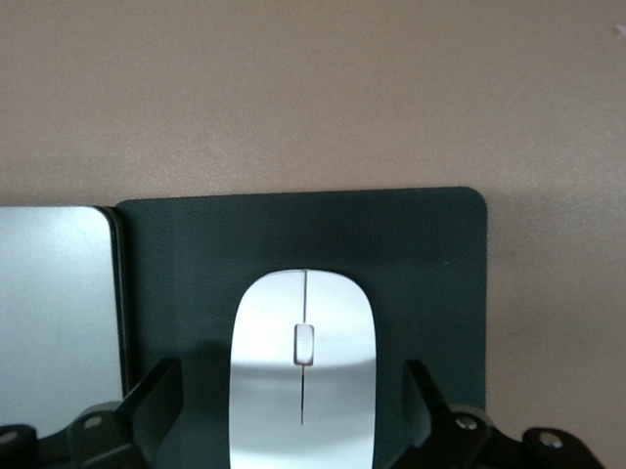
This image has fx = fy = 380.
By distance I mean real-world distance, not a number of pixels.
The distance from the spot at pixel (121, 331) to the spot at pixel (456, 248) is 5.7 inches.
Looking through the camera, the spot at pixel (260, 91) is about 6.3 inches away.
From where the picture was taken, the spot at pixel (121, 331) is about 6.1 inches away.
In camera coordinates, the spot at pixel (504, 370) has a depth of 6.8 inches.
Relative to the camera, the spot at pixel (186, 298) sits at a depth of 6.5 inches.
